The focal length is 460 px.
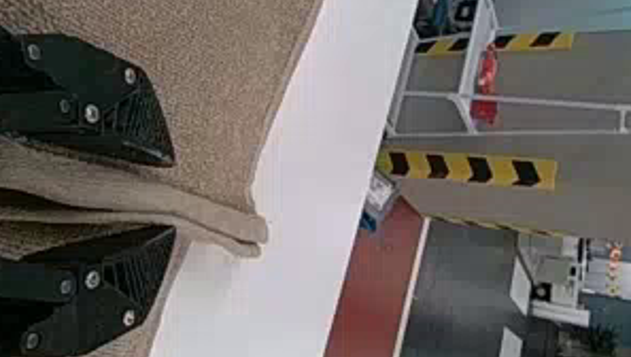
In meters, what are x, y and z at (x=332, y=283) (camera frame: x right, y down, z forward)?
(0.014, 0.086, 0.374)

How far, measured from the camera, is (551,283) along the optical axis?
7.702m

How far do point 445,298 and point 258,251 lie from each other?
352.9 cm

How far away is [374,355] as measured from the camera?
251.7cm

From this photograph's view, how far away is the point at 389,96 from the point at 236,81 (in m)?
0.215

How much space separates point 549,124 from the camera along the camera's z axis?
1.847 metres

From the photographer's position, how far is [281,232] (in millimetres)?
315

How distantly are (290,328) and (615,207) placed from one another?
1.974 metres

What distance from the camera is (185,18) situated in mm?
219

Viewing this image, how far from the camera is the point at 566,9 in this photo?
203.5cm

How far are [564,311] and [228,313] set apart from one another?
879.1cm

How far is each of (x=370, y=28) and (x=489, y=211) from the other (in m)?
2.131

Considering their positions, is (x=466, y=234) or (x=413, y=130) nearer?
(x=413, y=130)

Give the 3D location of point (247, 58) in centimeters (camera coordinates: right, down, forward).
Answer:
(-3.6, -6.5, 25.2)

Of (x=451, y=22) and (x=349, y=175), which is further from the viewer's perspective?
(x=451, y=22)

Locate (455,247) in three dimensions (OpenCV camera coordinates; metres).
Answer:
(1.115, 0.550, 3.611)

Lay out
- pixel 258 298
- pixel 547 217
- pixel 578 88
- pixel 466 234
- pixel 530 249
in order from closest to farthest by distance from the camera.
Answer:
pixel 258 298, pixel 578 88, pixel 547 217, pixel 466 234, pixel 530 249

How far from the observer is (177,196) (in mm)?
208

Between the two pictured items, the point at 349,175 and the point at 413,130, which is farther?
the point at 413,130

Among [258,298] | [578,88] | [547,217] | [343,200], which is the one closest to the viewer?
[258,298]

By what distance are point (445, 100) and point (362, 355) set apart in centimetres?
136.0

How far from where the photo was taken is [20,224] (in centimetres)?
17.8

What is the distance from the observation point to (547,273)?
7401 mm
